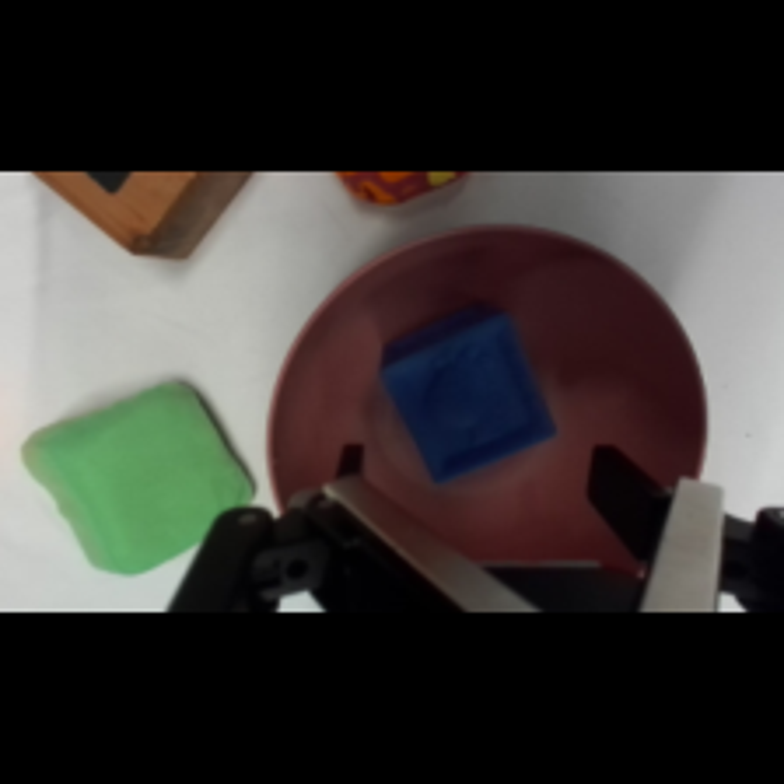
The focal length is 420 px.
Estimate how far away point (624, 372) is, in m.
0.19
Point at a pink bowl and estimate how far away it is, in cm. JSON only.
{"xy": [649, 334], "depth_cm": 17.0}
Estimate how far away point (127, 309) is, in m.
0.21
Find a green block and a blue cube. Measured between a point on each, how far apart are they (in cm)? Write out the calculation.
Green block: at (138, 477), depth ≈ 19.5 cm
Blue cube: at (467, 393), depth ≈ 16.8 cm
Gap across the image ≈ 15.2 cm
Depth gap = 19.5 - 16.8 = 2.7 cm
Total distance = √(gap across the image² + depth gap²) = √(15.2² + 2.7²) = 15.4 cm
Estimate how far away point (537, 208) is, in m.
0.21
